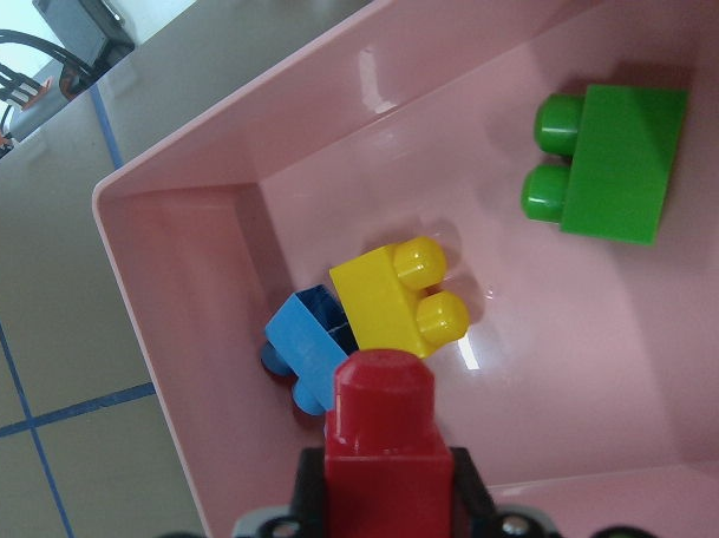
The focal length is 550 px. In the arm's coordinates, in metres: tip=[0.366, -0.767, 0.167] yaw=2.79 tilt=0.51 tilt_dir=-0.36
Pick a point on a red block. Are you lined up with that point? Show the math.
Red block: pixel (390, 465)
Going straight down, the gripper lands at: (384, 480)
Error right in the image ~ 0.012 m
Error up in the image ~ 0.016 m
Image right, in the arm's axes = (cos(yaw), sin(yaw)) = (cos(2.79), sin(2.79)) = (-0.939, 0.344)
Image up, in the arm's axes = (-sin(yaw), cos(yaw)) = (-0.344, -0.939)
Move = error right * image right + error up * image up = 0.012 * (-0.939, 0.344) + 0.016 * (-0.344, -0.939) = (-0.017, -0.011) m
Target = tip + move = (0.366, -0.767) + (-0.017, -0.011) = (0.349, -0.778) m
Length of the move = sqrt((-0.017)**2 + (-0.011)**2) = 0.02025 m
Lined up (within 0.02 m)? 0.02025 >= 0.02, so no
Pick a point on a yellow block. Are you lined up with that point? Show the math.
Yellow block: pixel (381, 286)
Going straight down, the gripper lands at: (384, 480)
Error right in the image ~ -0.059 m
Error up in the image ~ 0.042 m
Image right, in the arm's axes = (cos(yaw), sin(yaw)) = (cos(2.79), sin(2.79)) = (-0.939, 0.344)
Image up, in the arm's axes = (-sin(yaw), cos(yaw)) = (-0.344, -0.939)
Move = error right * image right + error up * image up = -0.059 * (-0.939, 0.344) + 0.042 * (-0.344, -0.939) = (0.041, -0.060) m
Target = tip + move = (0.366, -0.767) + (0.041, -0.060) = (0.407, -0.827) m
Length of the move = sqrt(0.041**2 + (-0.060)**2) = 0.073 m
Lined up (within 0.02 m)? 0.073 >= 0.02, so no
